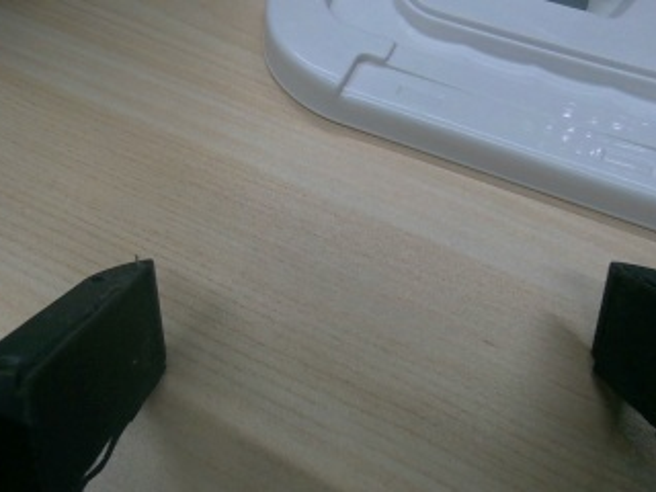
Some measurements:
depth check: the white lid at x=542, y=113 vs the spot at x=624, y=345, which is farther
the white lid at x=542, y=113

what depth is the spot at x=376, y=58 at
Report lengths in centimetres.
approx. 12.3 cm

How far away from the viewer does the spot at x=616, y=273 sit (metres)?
approx. 0.076 m

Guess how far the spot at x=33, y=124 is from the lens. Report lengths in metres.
approx. 0.130 m

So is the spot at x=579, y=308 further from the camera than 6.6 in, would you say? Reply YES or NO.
NO

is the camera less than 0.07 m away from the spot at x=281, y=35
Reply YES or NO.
NO

